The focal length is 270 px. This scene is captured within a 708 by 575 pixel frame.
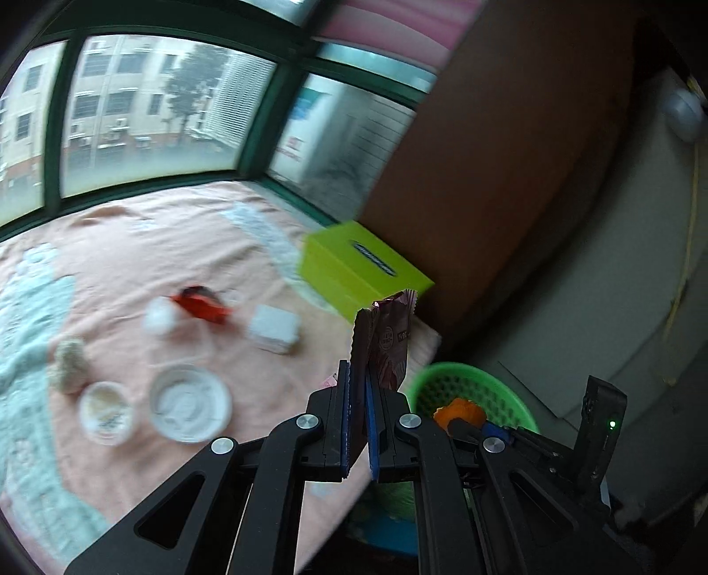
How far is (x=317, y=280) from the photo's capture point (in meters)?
0.483

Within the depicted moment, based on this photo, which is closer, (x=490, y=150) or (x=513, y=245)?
(x=490, y=150)

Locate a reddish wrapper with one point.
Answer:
(390, 341)

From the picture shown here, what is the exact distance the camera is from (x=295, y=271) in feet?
1.681

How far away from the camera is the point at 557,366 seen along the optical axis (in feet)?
2.078

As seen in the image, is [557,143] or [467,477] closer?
[467,477]

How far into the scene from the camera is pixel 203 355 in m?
0.300

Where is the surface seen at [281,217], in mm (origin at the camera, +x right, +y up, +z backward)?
(-184, 212, -656)

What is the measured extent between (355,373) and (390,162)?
48.6 centimetres

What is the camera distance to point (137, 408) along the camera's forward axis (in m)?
0.208

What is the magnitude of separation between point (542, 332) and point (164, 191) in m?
1.077

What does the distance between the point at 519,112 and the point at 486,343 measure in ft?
2.280

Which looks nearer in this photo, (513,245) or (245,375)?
(245,375)

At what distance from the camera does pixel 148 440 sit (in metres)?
0.191

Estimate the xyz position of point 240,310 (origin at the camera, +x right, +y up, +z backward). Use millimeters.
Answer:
(-168, -14, -384)

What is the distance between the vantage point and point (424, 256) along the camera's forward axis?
518 mm

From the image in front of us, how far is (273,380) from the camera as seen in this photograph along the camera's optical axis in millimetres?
323

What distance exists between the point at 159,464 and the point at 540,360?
0.890m
